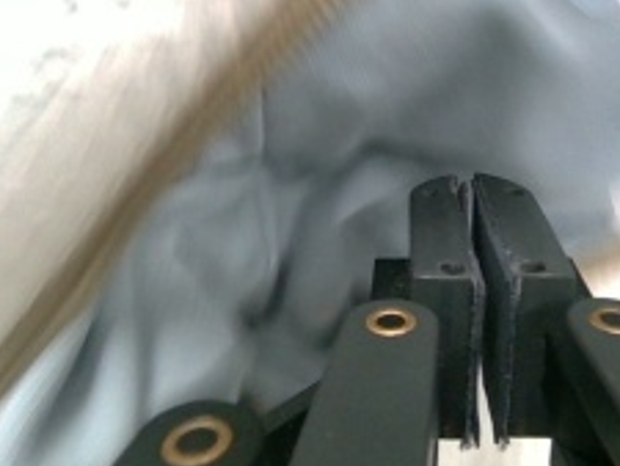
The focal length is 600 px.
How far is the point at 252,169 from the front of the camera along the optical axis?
0.416 feet

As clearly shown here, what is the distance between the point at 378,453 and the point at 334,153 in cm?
7.6

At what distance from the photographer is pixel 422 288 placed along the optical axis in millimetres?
78

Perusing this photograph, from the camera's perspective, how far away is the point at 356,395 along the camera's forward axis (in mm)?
62

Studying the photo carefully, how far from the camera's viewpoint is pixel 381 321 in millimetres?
72

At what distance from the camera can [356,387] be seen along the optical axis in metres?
0.063

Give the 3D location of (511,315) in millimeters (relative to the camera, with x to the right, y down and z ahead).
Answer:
(26, 11, 75)

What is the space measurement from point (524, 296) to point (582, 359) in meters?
0.014

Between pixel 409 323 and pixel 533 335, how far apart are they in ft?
0.057

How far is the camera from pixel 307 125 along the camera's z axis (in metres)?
0.124

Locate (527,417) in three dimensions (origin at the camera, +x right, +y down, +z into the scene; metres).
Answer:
(0.029, 0.025, 0.078)

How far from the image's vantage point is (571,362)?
6.4cm

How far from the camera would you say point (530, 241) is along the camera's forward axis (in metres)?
0.081

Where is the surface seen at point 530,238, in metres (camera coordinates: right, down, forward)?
(0.031, 0.001, 0.082)

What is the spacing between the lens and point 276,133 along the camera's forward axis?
0.413ft
